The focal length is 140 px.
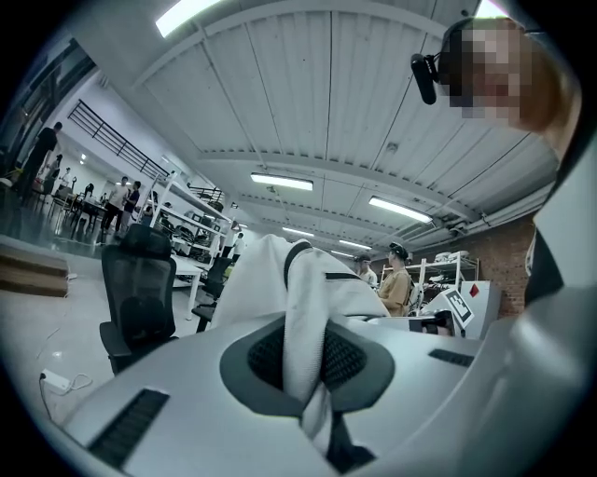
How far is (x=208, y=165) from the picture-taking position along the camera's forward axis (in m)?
2.815

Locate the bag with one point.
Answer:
(280, 298)

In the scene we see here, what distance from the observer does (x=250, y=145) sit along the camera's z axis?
2.148 metres

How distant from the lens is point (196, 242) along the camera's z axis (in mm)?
2690

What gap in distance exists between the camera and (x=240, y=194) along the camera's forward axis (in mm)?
4344

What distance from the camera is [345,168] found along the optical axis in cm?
203.1

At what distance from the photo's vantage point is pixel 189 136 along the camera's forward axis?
2001mm

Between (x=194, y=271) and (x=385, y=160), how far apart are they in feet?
10.152

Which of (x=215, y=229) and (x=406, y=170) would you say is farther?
(x=215, y=229)

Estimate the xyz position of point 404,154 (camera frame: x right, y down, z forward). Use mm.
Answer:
(1385, -1163, 1476)

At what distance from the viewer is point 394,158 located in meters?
1.624

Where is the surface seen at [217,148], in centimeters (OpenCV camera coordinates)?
(-170.8, -187.7, 233.4)

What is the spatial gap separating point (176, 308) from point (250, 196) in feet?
12.067

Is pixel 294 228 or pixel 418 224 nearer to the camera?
pixel 418 224

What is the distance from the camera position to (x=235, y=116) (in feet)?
5.129

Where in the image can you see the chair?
(138,298)

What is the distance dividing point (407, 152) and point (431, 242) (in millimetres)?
2874

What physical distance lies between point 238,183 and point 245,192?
0.457 m

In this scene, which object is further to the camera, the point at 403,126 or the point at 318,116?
the point at 318,116
